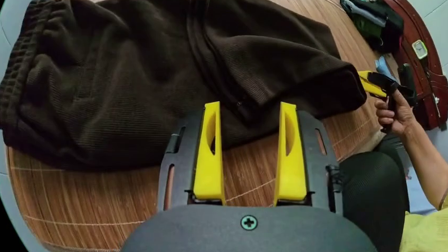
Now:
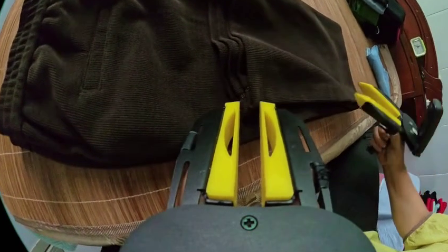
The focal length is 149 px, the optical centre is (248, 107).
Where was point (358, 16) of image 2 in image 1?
[363, 33]
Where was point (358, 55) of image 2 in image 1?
[369, 69]
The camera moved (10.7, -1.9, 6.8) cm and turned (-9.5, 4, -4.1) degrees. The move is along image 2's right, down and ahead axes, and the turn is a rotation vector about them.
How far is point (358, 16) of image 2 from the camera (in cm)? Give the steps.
Same point in image 1: (363, 33)
Lens distortion: too large to triangulate
Estimated depth ≈ 72.7 cm
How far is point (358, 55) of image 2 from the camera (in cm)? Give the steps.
Same point in image 1: (369, 69)
Lens distortion: too large to triangulate
Estimated depth ≈ 55.6 cm
